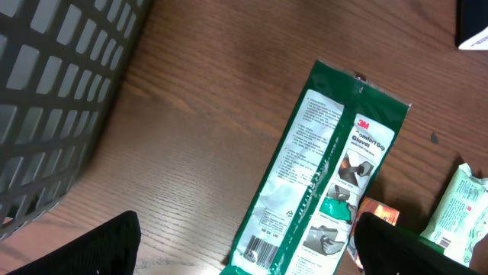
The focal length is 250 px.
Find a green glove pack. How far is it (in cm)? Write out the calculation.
Location: (346, 118)
Opposite edges: (269, 165), (357, 205)
Apparent size = √((357 − 269)² + (205 − 165)²) = 97 px
Real size ≈ 12.1 cm
Depth = focal length × real size ÷ apparent size = 250 × 12.1 ÷ 97 = 31.2 cm
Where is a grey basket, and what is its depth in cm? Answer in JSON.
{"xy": [69, 37], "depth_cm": 16.8}
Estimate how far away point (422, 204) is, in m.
0.332
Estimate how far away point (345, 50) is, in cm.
32.0
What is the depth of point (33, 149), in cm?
17.8
